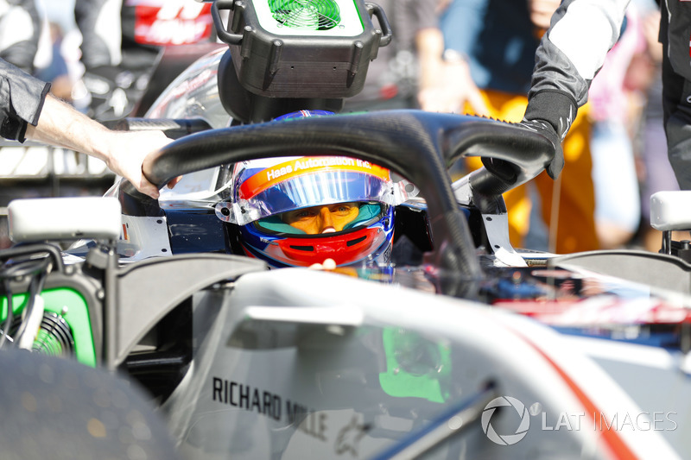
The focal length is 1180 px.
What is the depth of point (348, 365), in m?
1.251
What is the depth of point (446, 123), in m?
1.366
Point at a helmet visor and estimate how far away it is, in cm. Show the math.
Pixel: (310, 187)
Edges: (217, 206), (400, 182)
Size in pixels = √((400 − 217)² + (206 − 182)²) = 185 px
Real size ≈ 27.6 cm
Distance from the camera = focal length × real size ÷ size in pixels = 1180 × 27.6 ÷ 185 = 176.0 cm
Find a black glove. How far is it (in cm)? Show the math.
Pixel: (551, 122)
Edges: (548, 90), (556, 177)
Size in pixels = √((556 − 548)² + (177 − 90)²) = 87 px
Real size ≈ 13.6 cm
Distance from the camera = focal length × real size ÷ size in pixels = 1180 × 13.6 ÷ 87 = 184.5 cm
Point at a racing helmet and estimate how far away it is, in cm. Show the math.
Pixel: (309, 200)
Edges: (216, 205), (392, 216)
Size in pixels = √((392 − 216)² + (216 − 205)²) = 176 px
Real size ≈ 26.7 cm
Distance from the camera = focal length × real size ÷ size in pixels = 1180 × 26.7 ÷ 176 = 179.0 cm
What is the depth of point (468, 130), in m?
1.375
